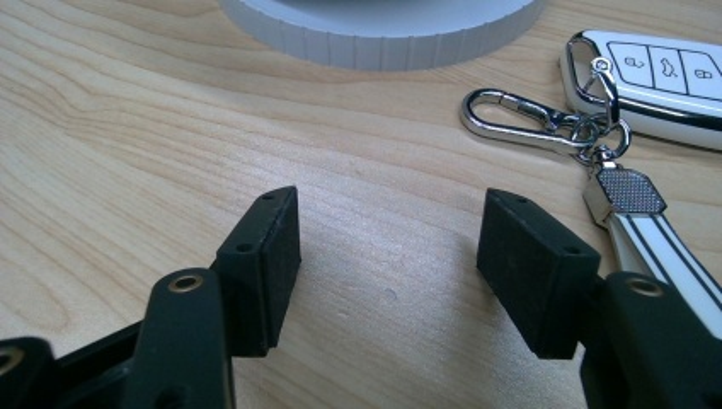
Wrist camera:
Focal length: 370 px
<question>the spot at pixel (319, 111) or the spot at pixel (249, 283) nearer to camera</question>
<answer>The spot at pixel (249, 283)</answer>
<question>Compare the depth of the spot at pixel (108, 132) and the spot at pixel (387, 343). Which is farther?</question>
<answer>The spot at pixel (108, 132)</answer>
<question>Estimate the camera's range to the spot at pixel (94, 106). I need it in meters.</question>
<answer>0.137 meters</answer>
